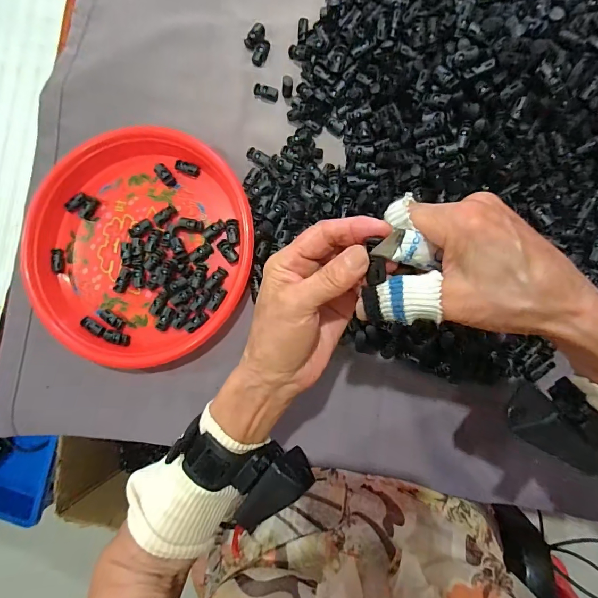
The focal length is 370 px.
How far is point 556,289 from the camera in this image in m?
0.180

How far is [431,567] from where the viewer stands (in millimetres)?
282

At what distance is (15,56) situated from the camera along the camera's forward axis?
0.463 metres

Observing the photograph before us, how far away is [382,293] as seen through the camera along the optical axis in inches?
8.24

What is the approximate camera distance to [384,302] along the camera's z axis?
8.22 inches

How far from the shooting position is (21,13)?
0.465 meters

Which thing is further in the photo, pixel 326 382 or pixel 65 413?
pixel 65 413

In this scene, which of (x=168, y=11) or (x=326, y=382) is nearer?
(x=326, y=382)

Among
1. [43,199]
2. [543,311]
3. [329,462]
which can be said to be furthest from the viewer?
[43,199]

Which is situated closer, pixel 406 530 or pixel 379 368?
pixel 406 530

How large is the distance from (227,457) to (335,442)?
0.153 m

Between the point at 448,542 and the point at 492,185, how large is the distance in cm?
32.5

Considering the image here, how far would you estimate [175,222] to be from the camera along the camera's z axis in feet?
1.337

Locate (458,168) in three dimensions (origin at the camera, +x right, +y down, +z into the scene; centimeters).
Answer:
(15.0, -12.2, 34.3)

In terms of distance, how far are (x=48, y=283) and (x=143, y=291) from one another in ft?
0.365

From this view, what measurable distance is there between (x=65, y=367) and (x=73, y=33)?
1.323 ft

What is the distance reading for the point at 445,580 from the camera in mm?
270

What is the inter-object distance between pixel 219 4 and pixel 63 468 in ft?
2.488

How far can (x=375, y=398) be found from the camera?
38.2 cm

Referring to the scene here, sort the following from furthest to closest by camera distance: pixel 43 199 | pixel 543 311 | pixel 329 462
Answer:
pixel 43 199
pixel 329 462
pixel 543 311

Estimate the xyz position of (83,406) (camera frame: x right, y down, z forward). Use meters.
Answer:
(-0.256, 0.128, 0.433)

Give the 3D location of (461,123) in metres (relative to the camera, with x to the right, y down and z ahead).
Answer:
(0.154, -0.167, 0.347)

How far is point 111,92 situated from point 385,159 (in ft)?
1.084
